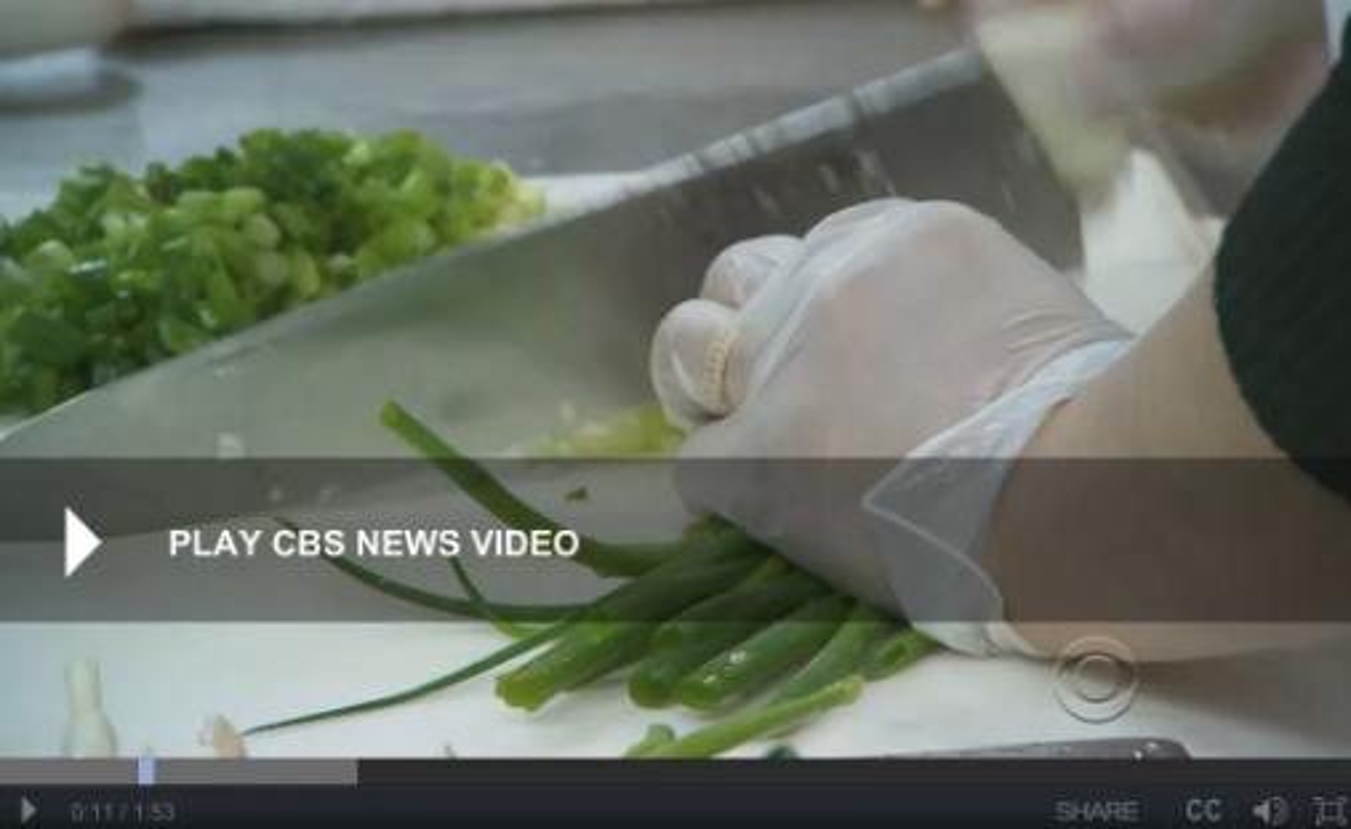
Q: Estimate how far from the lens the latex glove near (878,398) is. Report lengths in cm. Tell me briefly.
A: 46.2 cm, roughly.
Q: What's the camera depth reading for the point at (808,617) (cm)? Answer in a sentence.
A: It's roughly 46.3 cm from the lens.
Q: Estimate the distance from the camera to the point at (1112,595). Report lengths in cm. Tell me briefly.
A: Depth: 43.3 cm.
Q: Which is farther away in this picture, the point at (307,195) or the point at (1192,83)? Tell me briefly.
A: The point at (307,195).
